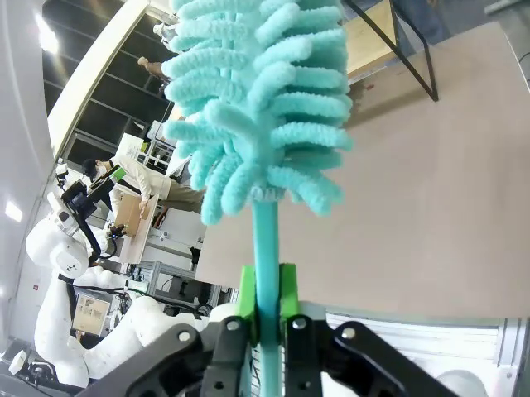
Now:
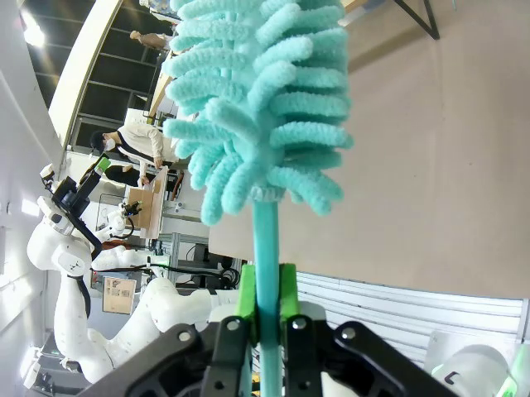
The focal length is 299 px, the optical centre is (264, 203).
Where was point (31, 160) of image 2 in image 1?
[22, 165]
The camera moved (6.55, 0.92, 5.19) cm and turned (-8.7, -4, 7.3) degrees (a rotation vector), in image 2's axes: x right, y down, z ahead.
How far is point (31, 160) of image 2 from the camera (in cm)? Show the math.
Same point in image 1: (22, 165)
Lens distortion: too large to triangulate
Estimated depth ≈ 327.0 cm
